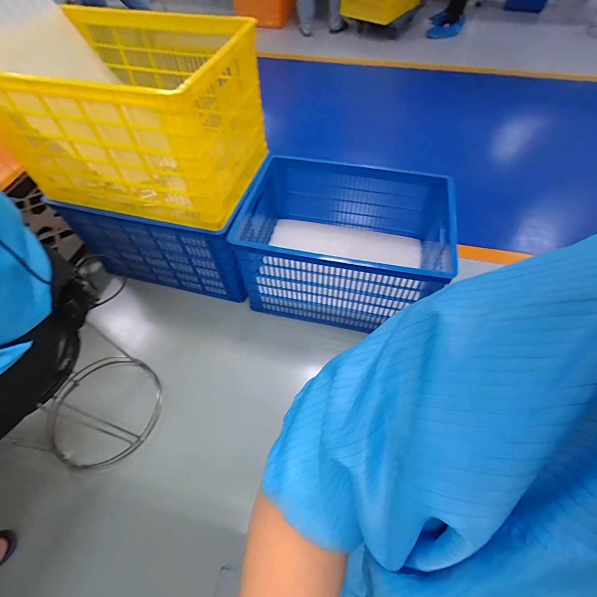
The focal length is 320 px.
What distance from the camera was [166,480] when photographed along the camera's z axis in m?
1.03

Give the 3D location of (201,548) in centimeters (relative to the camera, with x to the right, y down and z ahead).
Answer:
(-28.3, 72.8, 95.1)

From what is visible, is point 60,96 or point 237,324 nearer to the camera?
point 60,96

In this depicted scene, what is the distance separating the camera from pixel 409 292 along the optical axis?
0.99 metres

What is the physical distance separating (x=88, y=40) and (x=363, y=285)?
120.6 centimetres

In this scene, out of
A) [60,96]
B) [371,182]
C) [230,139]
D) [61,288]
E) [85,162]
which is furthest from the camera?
[371,182]

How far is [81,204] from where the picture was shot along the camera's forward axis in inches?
42.53

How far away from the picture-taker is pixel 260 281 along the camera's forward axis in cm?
112.3

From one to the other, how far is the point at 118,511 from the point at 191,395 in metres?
0.37

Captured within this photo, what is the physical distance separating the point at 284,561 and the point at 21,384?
69.1 centimetres

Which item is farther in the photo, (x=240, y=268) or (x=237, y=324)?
(x=237, y=324)

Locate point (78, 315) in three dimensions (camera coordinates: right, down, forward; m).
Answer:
(-0.469, 0.035, 0.698)

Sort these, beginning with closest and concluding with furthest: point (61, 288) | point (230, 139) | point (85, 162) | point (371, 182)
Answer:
point (61, 288), point (85, 162), point (230, 139), point (371, 182)

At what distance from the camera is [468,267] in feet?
4.76

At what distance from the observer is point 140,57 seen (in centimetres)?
108.8

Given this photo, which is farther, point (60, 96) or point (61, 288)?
point (60, 96)

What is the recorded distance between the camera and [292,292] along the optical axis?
1140 mm

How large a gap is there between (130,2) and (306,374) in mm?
2431

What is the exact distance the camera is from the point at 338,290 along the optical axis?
3.505 feet

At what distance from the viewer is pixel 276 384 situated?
46.31 inches

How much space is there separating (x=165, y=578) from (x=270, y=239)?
115.0 cm

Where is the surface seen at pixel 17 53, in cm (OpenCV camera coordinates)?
(-76.5, -66.9, 89.1)

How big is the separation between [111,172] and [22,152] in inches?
11.65
